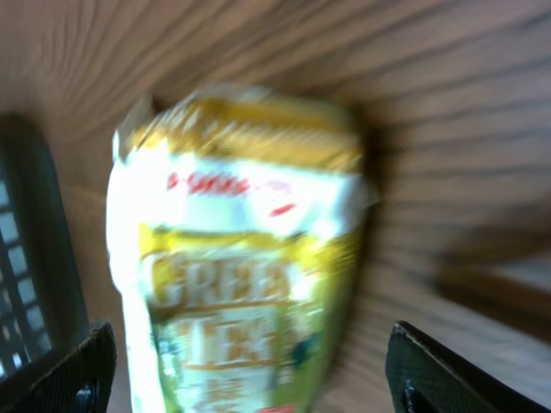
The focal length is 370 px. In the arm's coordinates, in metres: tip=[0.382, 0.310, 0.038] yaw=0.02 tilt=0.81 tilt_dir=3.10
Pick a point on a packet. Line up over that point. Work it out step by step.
Packet: pixel (242, 275)
Going straight down, the gripper lands at: (296, 309)
Gap right in the image ≈ -0.012 m
Gap up in the image ≈ 0.010 m
Image right, in the arm's axes = (cos(yaw), sin(yaw)) = (cos(0.02), sin(0.02)) = (1.000, 0.020)
Image up, in the arm's axes = (-sin(yaw), cos(yaw)) = (-0.020, 1.000)
Move = gap right × image right + gap up × image up = -0.012 × (1.000, 0.020) + 0.010 × (-0.020, 1.000) = (-0.012, 0.010) m
Goal = tip + move = (0.382, 0.310) + (-0.012, 0.010) = (0.370, 0.320) m
Length of the move = √((-0.012)² + 0.010²) = 0.016 m
Lined up before the move (within 0.02 m)? 0.016 < 0.02, so yes
